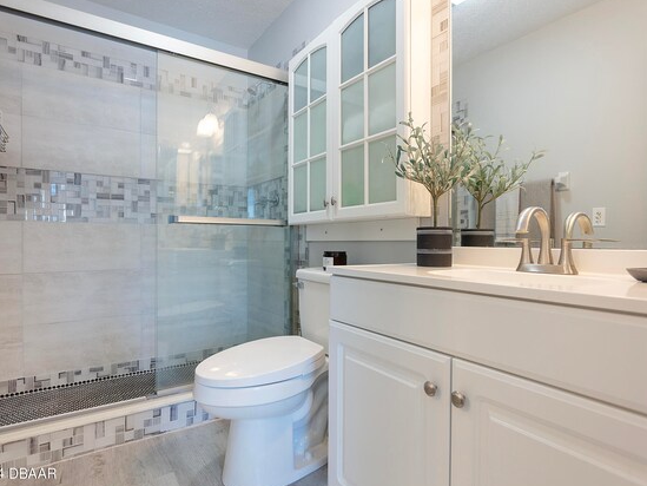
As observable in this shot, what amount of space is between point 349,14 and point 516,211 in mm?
1168

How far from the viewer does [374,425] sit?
99 cm

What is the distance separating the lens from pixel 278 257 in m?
2.29

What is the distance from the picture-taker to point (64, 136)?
2272mm

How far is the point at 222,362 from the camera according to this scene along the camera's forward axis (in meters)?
1.37

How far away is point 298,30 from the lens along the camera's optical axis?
2302 millimetres

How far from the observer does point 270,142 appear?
7.49 feet

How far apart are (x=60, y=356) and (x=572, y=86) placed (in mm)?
2805

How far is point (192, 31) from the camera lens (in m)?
2.69

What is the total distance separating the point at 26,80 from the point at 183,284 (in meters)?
1.51

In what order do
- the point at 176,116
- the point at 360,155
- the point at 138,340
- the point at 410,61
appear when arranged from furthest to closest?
1. the point at 138,340
2. the point at 176,116
3. the point at 360,155
4. the point at 410,61

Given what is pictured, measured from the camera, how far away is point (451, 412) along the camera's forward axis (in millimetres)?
789

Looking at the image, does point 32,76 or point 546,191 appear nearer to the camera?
point 546,191

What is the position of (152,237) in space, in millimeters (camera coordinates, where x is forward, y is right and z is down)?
(2464, -1128, -35)

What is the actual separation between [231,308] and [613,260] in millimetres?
1875

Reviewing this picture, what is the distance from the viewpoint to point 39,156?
2207mm

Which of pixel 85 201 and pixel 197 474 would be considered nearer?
pixel 197 474

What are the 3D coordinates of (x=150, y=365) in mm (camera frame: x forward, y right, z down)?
(2458, -1143, 808)

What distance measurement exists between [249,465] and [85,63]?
2495 mm

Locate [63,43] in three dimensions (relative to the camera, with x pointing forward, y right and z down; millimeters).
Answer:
(2287, -1577, -1213)

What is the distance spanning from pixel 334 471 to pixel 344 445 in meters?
0.11

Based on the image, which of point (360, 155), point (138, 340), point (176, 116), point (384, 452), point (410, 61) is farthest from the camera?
point (138, 340)
